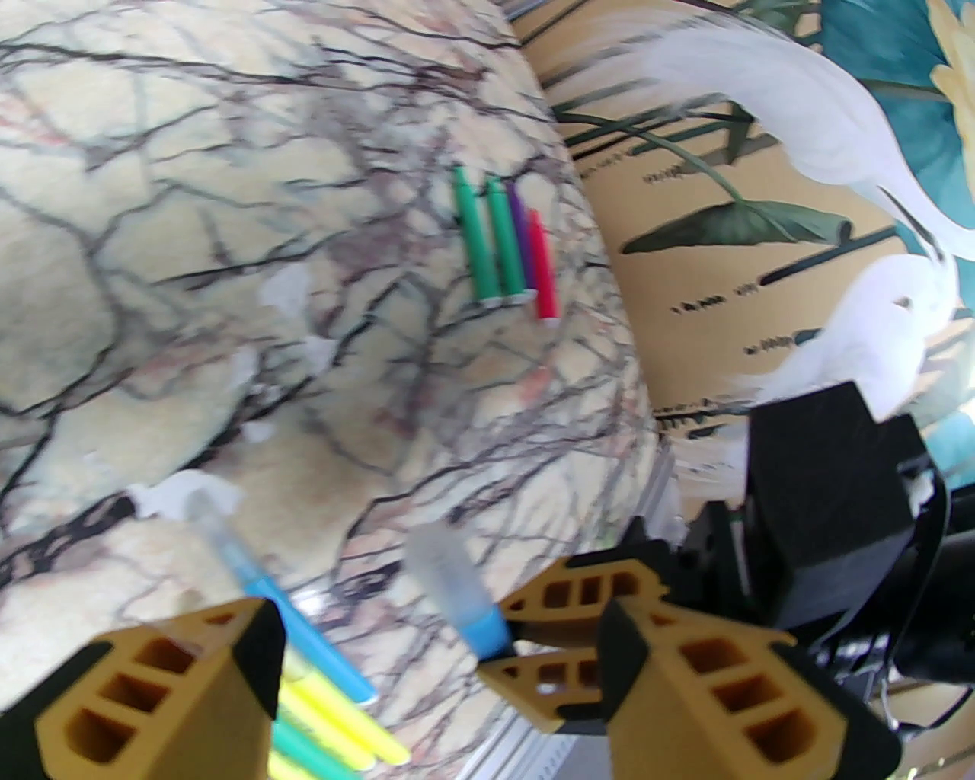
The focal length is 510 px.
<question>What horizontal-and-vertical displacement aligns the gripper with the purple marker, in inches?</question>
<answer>right: 3.6 / up: 0.4</answer>
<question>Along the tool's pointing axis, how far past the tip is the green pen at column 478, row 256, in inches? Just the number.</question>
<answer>12.3</answer>
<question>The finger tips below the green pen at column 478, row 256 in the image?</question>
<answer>yes</answer>
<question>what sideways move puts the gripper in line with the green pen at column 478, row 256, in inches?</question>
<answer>right: 1.8</answer>
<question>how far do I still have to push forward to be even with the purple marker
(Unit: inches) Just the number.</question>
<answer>15.4</answer>
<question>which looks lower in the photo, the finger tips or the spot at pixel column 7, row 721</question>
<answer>the spot at pixel column 7, row 721</answer>
